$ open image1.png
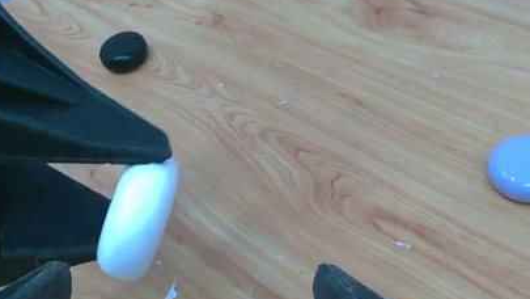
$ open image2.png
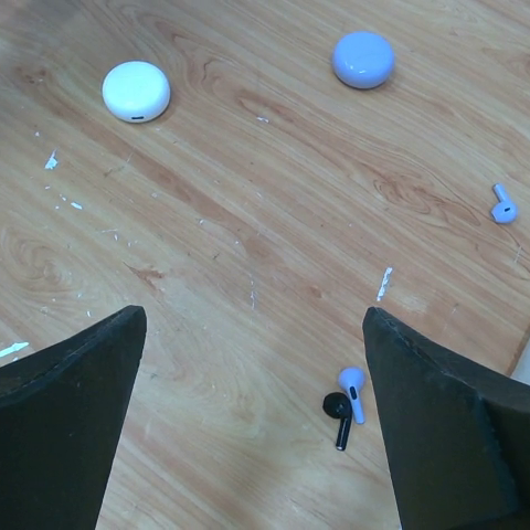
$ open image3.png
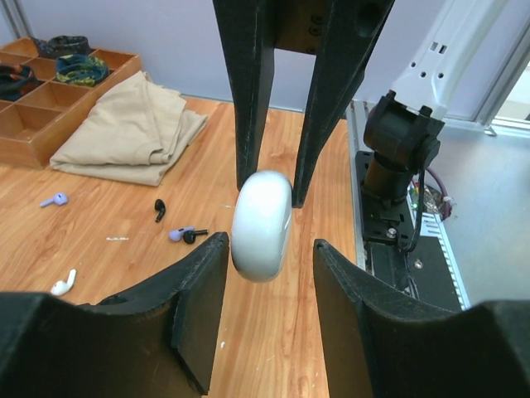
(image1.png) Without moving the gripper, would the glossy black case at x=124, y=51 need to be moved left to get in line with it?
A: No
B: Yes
A
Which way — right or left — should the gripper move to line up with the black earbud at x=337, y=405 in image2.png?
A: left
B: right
B
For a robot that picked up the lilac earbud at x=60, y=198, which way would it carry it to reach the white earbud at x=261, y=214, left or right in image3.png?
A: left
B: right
B
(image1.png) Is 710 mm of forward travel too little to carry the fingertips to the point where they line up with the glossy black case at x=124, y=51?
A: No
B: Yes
A
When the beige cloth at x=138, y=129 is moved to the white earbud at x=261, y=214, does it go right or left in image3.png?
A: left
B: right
B
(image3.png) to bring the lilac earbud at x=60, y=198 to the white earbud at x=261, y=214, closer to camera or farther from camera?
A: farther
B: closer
B
